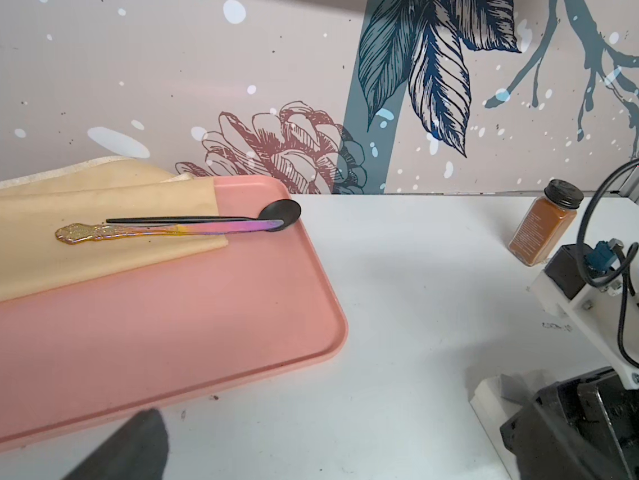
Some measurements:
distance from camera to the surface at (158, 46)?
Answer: around 40.4 cm
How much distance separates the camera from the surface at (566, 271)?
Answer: around 26.6 cm
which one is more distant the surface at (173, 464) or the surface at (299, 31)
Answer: the surface at (299, 31)
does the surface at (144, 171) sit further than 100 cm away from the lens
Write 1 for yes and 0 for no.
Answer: 0
